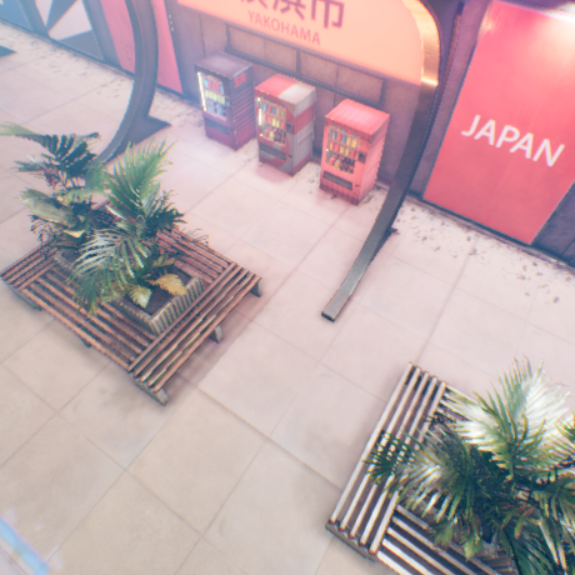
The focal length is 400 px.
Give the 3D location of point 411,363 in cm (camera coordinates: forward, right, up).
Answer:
(661, 208, -122)

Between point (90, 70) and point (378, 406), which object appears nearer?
point (378, 406)

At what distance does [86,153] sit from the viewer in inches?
263

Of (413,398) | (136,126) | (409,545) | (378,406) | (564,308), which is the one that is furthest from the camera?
(136,126)

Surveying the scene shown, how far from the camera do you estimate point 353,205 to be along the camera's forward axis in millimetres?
9592

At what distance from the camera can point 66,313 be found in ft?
25.9

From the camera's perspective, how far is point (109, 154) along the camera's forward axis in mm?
10313

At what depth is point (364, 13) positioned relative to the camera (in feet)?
22.9

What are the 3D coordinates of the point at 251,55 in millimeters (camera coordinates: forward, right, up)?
(9515, -863, 5776)

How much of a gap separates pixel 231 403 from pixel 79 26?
12881mm

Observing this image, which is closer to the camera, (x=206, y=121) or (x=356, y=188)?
(x=356, y=188)

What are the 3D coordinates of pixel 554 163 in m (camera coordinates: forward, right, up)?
(7.00, 5.04, 2.36)

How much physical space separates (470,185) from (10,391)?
31.0ft

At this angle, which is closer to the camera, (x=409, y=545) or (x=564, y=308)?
(x=409, y=545)

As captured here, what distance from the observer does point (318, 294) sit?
8.12m

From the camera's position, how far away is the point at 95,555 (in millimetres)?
5805

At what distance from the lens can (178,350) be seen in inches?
266

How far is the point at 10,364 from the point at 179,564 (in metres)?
4.34

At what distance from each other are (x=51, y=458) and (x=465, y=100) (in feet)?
30.3

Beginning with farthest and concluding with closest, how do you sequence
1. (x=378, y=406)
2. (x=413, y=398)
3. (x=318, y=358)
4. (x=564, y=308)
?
1. (x=564, y=308)
2. (x=318, y=358)
3. (x=378, y=406)
4. (x=413, y=398)

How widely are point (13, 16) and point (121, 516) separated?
17.0m

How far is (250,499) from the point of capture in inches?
241

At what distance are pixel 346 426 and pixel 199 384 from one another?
257 cm
